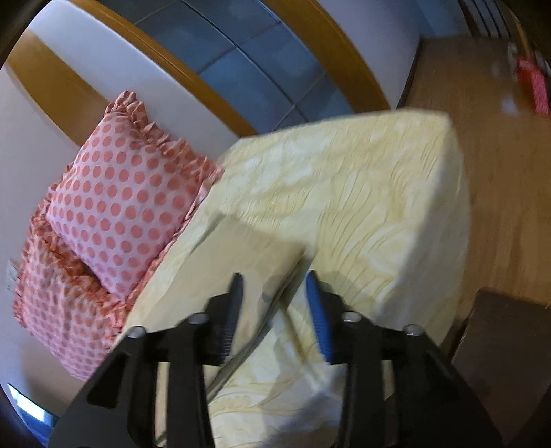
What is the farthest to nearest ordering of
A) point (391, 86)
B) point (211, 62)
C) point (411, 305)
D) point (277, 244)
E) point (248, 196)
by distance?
point (391, 86)
point (211, 62)
point (248, 196)
point (277, 244)
point (411, 305)

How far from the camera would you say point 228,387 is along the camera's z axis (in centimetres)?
11.9

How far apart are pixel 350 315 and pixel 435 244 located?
0.063 metres

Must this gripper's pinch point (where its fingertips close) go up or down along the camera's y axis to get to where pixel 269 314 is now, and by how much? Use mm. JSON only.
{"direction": "down", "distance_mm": 26}

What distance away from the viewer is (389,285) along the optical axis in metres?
0.098

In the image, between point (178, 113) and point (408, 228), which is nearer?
point (408, 228)

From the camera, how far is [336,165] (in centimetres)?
18.7

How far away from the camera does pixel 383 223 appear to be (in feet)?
0.398

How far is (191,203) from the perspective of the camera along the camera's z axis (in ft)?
1.447

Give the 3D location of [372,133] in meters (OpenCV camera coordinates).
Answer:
(0.093, -0.087, 0.176)

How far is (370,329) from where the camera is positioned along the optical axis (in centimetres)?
6.9

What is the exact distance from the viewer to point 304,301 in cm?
12.8

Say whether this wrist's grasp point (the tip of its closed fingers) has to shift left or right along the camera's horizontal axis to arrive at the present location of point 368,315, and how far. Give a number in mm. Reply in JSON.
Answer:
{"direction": "right", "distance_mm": 48}

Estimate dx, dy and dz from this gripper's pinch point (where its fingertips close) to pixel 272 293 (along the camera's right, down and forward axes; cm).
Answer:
(-0.3, 1.1, 1.3)

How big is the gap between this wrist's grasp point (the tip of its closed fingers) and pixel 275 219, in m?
0.083

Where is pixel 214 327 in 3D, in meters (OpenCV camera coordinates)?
(-0.025, 0.042, 0.076)

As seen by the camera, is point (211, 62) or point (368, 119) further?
point (211, 62)

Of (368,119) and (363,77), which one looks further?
(363,77)

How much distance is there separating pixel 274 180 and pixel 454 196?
19.7 centimetres

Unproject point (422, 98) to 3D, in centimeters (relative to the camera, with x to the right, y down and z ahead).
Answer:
(132.1, -112.7, 130.6)

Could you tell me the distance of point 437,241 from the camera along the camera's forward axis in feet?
0.300

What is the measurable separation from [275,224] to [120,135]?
0.464 m

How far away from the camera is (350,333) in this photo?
71 millimetres

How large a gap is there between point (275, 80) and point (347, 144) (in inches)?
46.08

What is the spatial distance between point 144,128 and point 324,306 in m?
0.616

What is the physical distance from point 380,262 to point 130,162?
49.7cm

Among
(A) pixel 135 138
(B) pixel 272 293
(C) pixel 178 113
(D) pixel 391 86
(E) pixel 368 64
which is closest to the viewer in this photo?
(B) pixel 272 293
